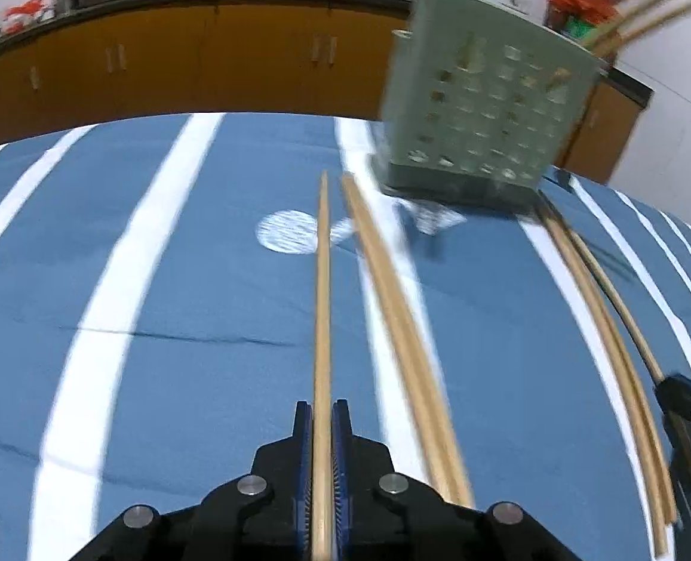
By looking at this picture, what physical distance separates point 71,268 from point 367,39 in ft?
4.232

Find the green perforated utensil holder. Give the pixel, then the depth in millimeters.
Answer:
[488,106], 200 millimeters

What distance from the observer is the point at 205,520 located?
60 millimetres

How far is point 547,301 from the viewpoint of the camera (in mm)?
198

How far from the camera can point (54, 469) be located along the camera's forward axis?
0.290 feet

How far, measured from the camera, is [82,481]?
9.0 cm

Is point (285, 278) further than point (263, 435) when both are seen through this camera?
Yes

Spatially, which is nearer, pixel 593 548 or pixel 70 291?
pixel 593 548

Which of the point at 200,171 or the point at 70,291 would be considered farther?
the point at 200,171

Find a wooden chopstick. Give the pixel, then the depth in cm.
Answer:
[323,314], 15.6 cm

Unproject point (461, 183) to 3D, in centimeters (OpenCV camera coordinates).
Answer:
(8.2, -6.9, 24.5)

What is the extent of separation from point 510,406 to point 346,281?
9.7 cm

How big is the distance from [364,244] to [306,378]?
8.7cm

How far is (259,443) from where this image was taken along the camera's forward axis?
0.381 feet

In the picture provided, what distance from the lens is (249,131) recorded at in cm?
28.3

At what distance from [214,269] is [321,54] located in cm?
124.9

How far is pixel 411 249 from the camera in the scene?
0.676 ft

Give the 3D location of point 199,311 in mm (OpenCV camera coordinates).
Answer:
(-63, 13, 151)

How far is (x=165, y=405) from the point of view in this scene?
4.66 inches
